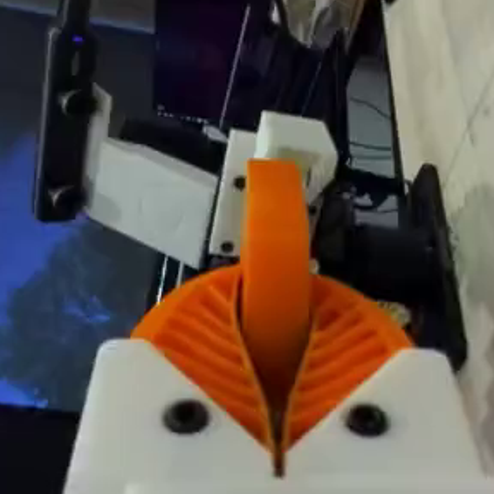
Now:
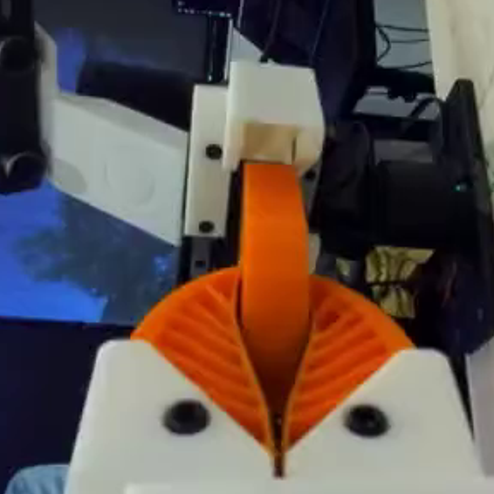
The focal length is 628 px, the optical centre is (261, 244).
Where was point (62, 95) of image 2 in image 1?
[109, 139]
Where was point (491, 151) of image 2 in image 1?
[452, 220]
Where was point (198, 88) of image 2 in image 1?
[233, 133]
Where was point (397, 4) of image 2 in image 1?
[360, 122]
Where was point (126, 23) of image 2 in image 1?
hidden
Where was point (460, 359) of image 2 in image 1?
hidden
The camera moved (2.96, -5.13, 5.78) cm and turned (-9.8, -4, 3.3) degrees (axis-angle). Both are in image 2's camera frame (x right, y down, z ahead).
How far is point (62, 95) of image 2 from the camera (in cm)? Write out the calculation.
In image 1: (109, 139)
Lens distortion: small
Without the rotation = (109, 139) rotated by (9.8, 4, -3.3) degrees = (140, 35)
Disparity in x = 140 - 62 = 78 px
Pixels from centre = 140 - 261 = -121 px
Depth = (focal length * move right - pixels from centre * move ahead) / disparity = (628 * 2.96 - (-121) * 5.78) / 78 = (1858.88 - (-699.38)) / 78 = 2558.26 / 78 = 32.8 cm
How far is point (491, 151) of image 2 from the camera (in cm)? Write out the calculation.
In image 1: (452, 220)
Lens distortion: small
Without the rotation = (452, 220) rotated by (9.8, 4, -3.3) degrees = (501, 96)
Disparity in y = 96 - 151 = -55 px
Pixels from centre = 96 - 244 = -148 px
Depth = (focal length * move down - pixels from centre * move ahead) / disparity = (628 * (-5.13) - (-148) * 5.78) / (-55) = (-3221.64 - (-855.44)) / (-55) = -2366.2 / (-55) = 43.0 cm
